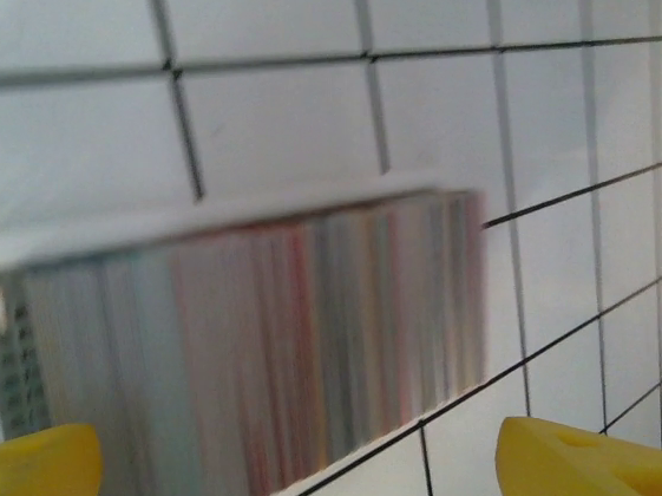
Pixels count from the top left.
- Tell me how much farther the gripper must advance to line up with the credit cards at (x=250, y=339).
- 1.9 inches
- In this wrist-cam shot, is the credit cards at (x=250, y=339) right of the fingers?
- No
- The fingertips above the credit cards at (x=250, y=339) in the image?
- No
